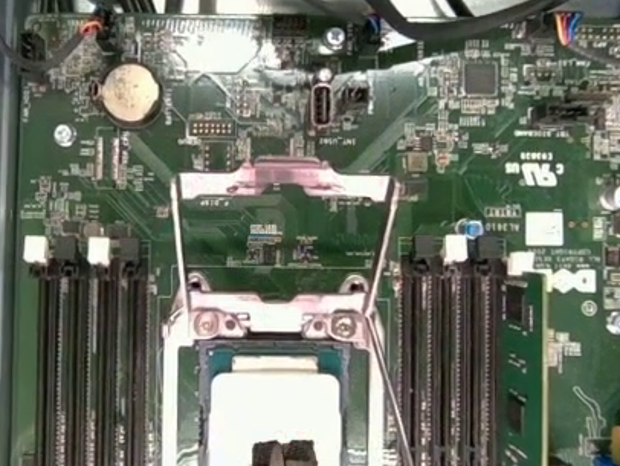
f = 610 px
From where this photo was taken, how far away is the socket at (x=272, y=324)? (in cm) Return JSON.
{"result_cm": 20.5}
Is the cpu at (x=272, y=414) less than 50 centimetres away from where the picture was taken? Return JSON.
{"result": true}
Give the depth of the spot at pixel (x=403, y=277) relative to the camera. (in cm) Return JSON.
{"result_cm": 21.4}
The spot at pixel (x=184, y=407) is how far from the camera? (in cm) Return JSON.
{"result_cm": 20.6}
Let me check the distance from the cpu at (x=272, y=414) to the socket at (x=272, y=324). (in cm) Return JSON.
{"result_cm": 3.0}
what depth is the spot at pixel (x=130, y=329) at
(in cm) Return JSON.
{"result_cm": 20.2}
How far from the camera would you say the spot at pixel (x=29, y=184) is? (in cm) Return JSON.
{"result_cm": 20.3}
